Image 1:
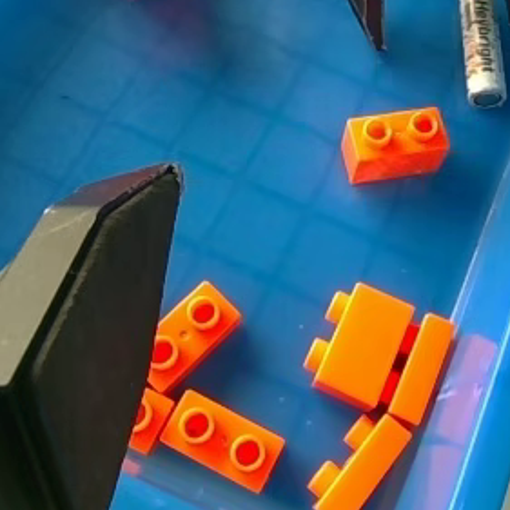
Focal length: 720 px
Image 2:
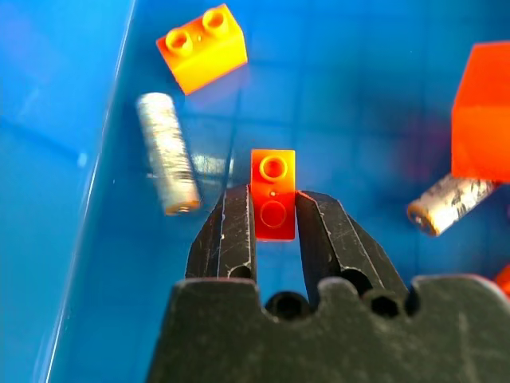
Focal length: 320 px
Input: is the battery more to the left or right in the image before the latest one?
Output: Right
